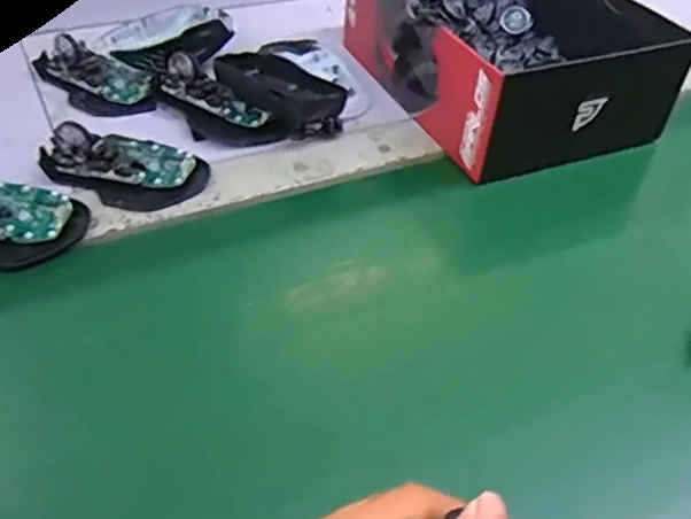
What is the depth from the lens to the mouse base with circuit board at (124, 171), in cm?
47.8
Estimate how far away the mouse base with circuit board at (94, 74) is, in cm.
55.8
